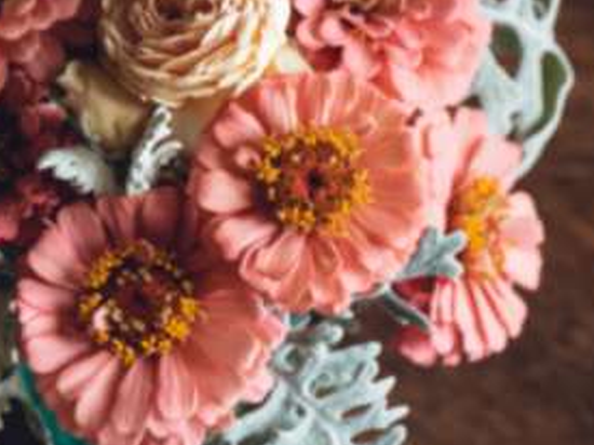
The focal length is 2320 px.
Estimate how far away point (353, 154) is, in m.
0.526
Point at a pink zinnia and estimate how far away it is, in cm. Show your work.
Location: (141, 327)
Endpoints: (61, 210), (214, 430)
Apparent size = sqrt((214 - 61)**2 + (430 - 210)**2) = 268 px
True size ~ 6.3 cm
Depth = focal length * true size / apparent size = 2320 * 6.3 / 268 = 54.5 cm
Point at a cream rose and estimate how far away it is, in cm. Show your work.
Location: (132, 113)
Endpoints: (72, 115), (307, 70)
Apparent size = sqrt((307 - 72)**2 + (115 - 70)**2) = 239 px
True size ~ 5.7 cm
Depth = focal length * true size / apparent size = 2320 * 5.7 / 239 = 55.3 cm
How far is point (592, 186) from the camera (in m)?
0.723
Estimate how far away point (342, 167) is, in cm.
52.4
